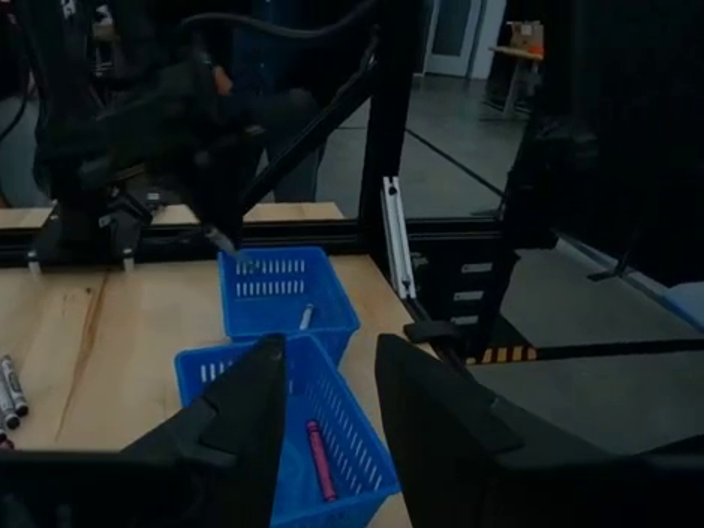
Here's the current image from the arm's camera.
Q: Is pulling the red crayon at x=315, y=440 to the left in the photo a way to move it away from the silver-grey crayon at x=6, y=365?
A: No.
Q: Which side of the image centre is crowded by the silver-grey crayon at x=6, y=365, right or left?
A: Left.
